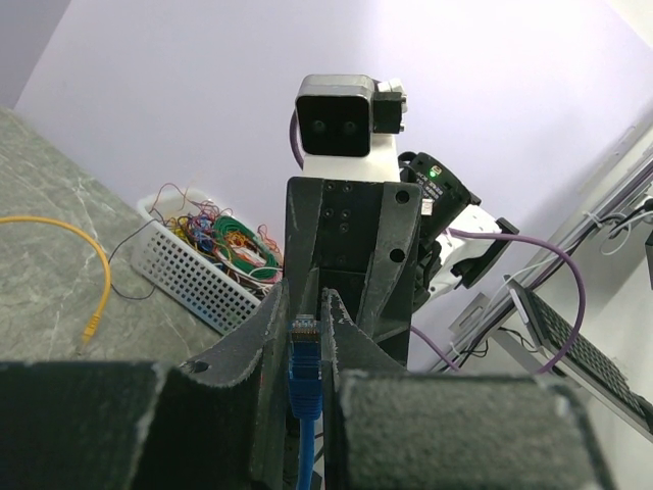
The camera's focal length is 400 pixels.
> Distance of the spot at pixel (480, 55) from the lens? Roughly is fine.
71 cm.
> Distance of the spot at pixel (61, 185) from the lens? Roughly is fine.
69 cm.
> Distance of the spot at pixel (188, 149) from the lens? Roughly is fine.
79 cm.
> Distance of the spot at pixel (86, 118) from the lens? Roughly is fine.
79 cm.
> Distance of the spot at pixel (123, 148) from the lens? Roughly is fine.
80 cm.
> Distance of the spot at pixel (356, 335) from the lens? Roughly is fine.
10 cm.
